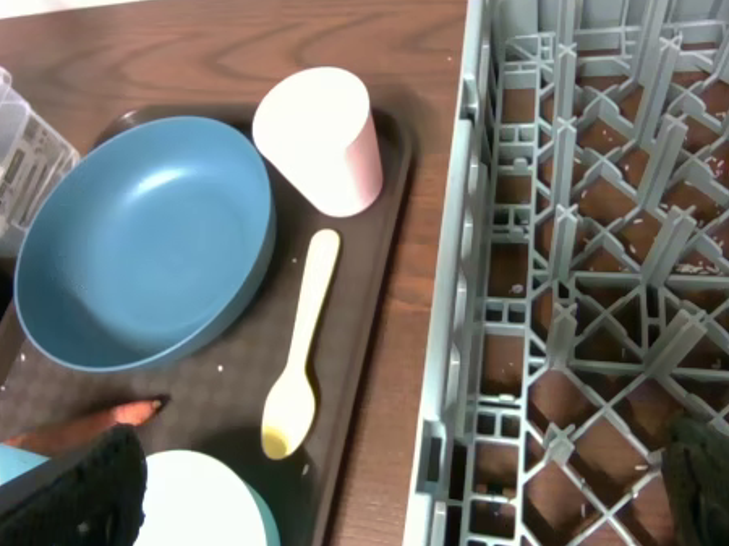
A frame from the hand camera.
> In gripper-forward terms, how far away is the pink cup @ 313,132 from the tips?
0.265 meters.
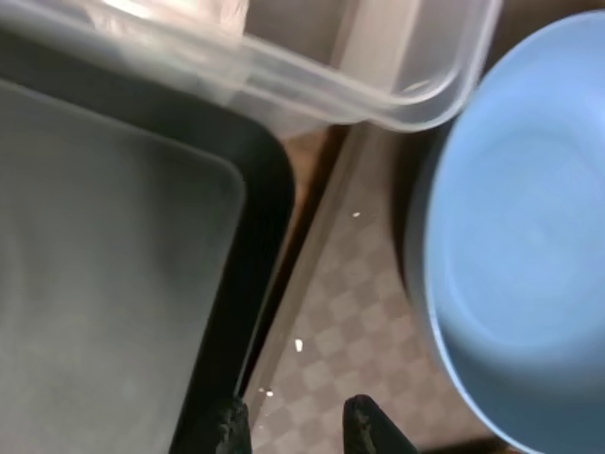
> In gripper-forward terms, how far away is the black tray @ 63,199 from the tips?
0.101 meters.
